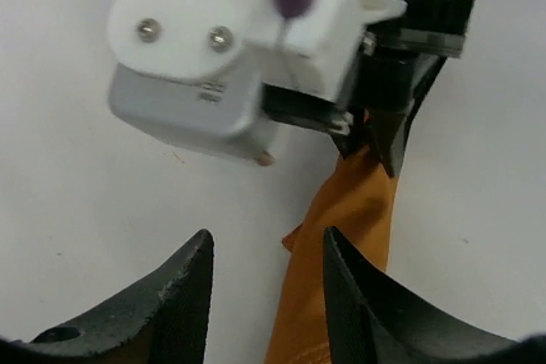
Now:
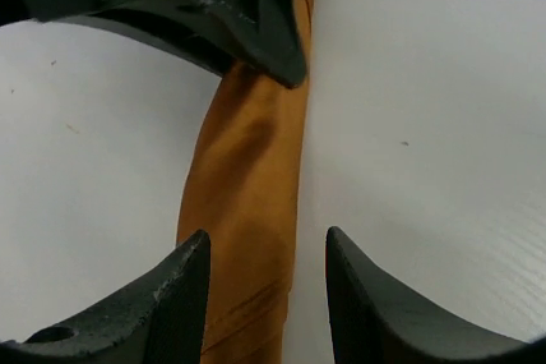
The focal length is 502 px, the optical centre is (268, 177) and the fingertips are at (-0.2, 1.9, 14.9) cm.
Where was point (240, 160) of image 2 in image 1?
[359, 223]
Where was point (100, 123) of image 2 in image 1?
[206, 160]
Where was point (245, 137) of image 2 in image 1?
[364, 206]
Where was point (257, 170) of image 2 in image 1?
[371, 233]
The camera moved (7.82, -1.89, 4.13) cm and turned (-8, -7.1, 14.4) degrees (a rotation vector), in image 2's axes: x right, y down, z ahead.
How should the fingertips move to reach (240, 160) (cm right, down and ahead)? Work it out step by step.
Match in image 1: (359, 223)
Lens distortion: small
Without the rotation = (359, 223) rotated by (8, 7.1, -14.4) degrees = (425, 121)
Disparity in x = 425 − 240 = 185 px
Pixels from centre = 425 − 268 = 157 px
Depth = (focal length × move right − pixels from centre × move ahead) / disparity = (502 × 7.82 − 157 × 4.13) / 185 = (3925.64 − 648.41) / 185 = 3277.23 / 185 = 17.7 cm
Right of the camera = (x − centre x) × depth / focal length = (240 − 268) × 17.7 / 502 = -1.0 cm
Down from the camera = (y − centre y) × depth / focal length = (160 − 177) × 17.7 / 502 = -0.6 cm
From the fingertips = (right, down, depth) − fingertips = (-1.0, -0.6, 17.7) − (-0.2, 1.9, 14.9) = (-0.8, -2.5, 2.8) cm
If I closed now, would that point be between the fingertips? no
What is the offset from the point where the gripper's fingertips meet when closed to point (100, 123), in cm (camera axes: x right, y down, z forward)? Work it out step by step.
Match in image 1: (206, 160)
Lens distortion: small
Without the rotation = (206, 160) rotated by (8, 7.1, -14.4) degrees = (256, 98)
Disparity in x = 256 − 100 = 156 px
Pixels from centre = 256 − 268 = -12 px
Depth = (focal length × move right − pixels from centre × move ahead) / disparity = (502 × 7.82 − (-12) × 4.13) / 156 = (3925.64 − (-49.56)) / 156 = 3975.2 / 156 = 25.5 cm
Right of the camera = (x − centre x) × depth / focal length = (100 − 268) × 25.5 / 502 = -8.5 cm
Down from the camera = (y − centre y) × depth / focal length = (123 − 177) × 25.5 / 502 = -2.7 cm
From the fingertips = (right, down, depth) − fingertips = (-8.5, -2.7, 25.5) − (-0.2, 1.9, 14.9) = (-8.3, -4.6, 10.6) cm
If I closed now, would that point be between the fingertips? no
